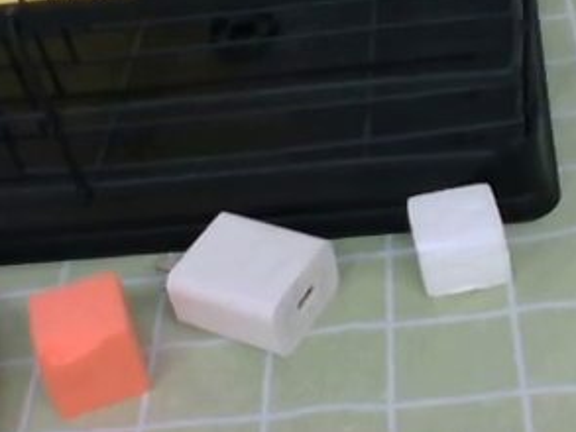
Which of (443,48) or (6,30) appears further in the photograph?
(443,48)

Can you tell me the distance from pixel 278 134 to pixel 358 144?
4.7 cm

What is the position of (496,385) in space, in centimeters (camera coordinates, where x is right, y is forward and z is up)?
(7.9, 45.6, -6.5)

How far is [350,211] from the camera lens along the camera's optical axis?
517 mm

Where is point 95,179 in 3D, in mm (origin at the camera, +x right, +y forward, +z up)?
(-86, 532, 16)

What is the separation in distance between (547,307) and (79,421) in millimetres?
192

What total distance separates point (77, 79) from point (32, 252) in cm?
12.3

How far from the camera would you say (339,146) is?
0.530 m

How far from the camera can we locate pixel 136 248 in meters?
0.537

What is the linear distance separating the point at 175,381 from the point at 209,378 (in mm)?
14

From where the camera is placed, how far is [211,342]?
0.495 meters

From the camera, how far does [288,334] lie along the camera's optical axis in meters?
0.476

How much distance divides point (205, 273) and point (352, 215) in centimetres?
7.5

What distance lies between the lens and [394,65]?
23.38 inches

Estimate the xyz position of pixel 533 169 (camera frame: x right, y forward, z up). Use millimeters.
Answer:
(104, 504, 20)

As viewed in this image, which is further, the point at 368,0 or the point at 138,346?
the point at 368,0

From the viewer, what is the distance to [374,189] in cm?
50.8

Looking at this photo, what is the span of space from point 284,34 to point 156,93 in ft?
0.250

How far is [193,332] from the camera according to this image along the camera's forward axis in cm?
50.0

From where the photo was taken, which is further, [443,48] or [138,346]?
[443,48]

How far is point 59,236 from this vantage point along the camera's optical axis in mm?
537
